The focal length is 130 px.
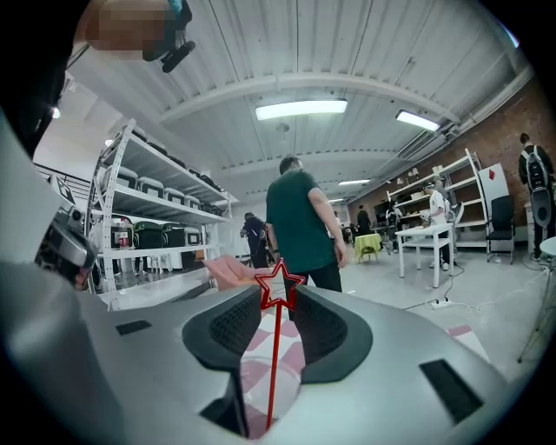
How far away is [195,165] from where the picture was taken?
2.791 m

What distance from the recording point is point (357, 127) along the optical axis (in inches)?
80.96

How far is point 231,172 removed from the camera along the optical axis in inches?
128.05

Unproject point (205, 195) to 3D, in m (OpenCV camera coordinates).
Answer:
(-1.242, -0.458, 2.099)

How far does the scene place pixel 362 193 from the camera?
5.008m

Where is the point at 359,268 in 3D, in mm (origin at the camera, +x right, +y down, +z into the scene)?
(1887, 1091, 2630)

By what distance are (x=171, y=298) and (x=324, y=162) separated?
397.5 cm

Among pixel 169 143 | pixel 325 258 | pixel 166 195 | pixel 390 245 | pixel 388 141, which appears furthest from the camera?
pixel 390 245

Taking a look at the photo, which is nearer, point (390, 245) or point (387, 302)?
point (387, 302)

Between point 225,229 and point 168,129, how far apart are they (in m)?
2.705

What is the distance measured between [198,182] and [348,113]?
8.857 feet

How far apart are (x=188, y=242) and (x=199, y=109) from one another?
1.740 meters

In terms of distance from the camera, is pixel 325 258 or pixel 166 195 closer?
pixel 325 258

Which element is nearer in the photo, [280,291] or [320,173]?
[280,291]

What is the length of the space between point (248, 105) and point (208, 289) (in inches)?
132.95

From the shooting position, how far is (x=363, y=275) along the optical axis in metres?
2.202

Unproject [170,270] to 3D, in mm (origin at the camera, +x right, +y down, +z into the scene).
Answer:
(-4007, 1862, 3990)

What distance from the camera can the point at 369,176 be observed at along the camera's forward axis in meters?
4.278

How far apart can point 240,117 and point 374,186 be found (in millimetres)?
5285

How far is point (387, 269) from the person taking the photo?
2092 mm

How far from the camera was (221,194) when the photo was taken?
228.0 cm

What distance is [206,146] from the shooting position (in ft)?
7.355

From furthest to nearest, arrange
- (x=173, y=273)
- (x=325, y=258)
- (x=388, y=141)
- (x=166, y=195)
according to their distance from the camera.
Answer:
(x=173, y=273), (x=388, y=141), (x=166, y=195), (x=325, y=258)
